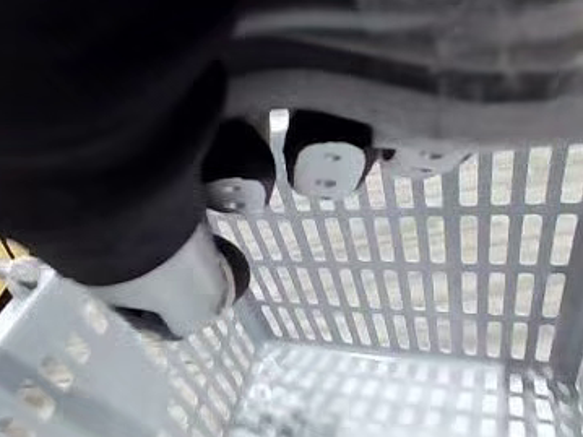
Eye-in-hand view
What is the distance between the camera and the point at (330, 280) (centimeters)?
34.8
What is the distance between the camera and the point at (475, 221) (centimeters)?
26.9
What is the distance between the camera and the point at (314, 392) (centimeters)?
35.7
